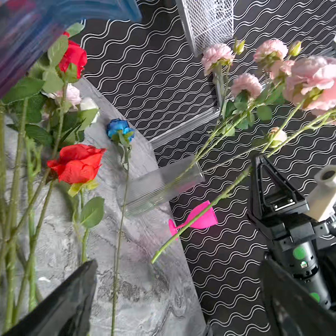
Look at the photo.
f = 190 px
- In which lateral direction, left or right, does the pink flower spray at pixel column 322, row 84 sit relative to the gripper?
- right
- On the wrist camera, does the arm need to shift up or down to be pointed dead at the pink flower spray at pixel column 322, row 84?
- up
- Is the gripper going to be short of the pink flower spray at pixel column 322, row 84 even after moving 32 centimeters in the direction it points?
- no
